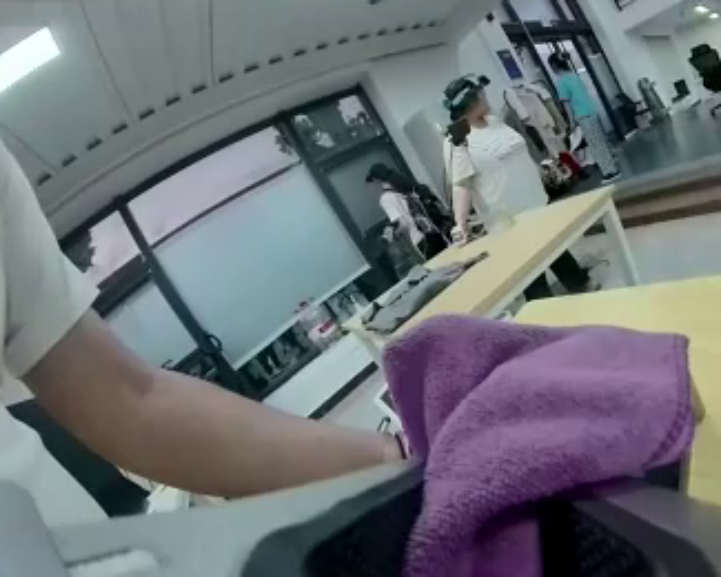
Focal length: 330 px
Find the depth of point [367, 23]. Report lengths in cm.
290 centimetres
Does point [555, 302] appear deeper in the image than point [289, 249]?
no
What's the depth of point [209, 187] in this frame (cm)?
316 centimetres
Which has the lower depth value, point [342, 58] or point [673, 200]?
point [673, 200]
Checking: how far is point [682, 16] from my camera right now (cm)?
343 centimetres
